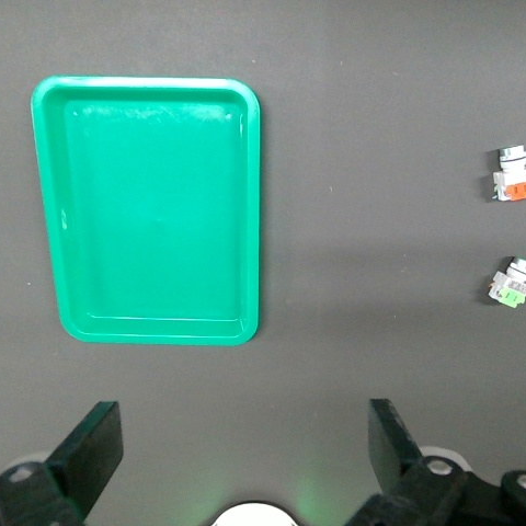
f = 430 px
How far must you still advance to be level with the green tray near column 149, row 161, in centimetres? Leave out the unit.
Answer:
38
The green tray near column 149, row 161 sideways from the fingers: how far, in centimetres?
Answer:
14 left
How far do you have to raise or lower the gripper, in its own frame, to point straight at the green tray near column 149, row 161, in centimetres?
Answer:
16 up
